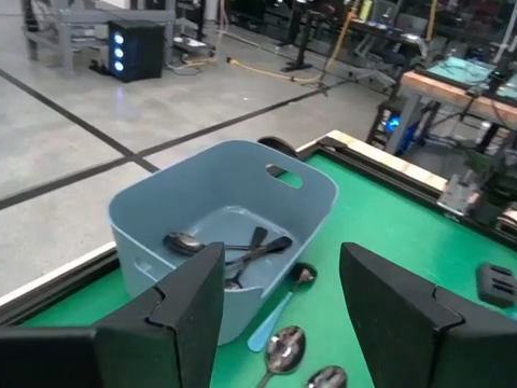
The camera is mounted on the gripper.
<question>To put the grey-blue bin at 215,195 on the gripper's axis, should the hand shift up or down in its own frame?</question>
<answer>down</answer>
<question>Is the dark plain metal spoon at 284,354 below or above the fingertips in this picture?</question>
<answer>below</answer>
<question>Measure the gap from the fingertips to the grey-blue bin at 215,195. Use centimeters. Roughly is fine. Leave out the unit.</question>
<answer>44</answer>
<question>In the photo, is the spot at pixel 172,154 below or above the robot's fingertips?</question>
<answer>above</answer>
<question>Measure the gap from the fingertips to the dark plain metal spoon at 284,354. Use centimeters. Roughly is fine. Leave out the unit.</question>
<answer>30</answer>
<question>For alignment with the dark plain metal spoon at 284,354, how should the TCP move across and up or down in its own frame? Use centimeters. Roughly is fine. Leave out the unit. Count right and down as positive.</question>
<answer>2, 23</answer>
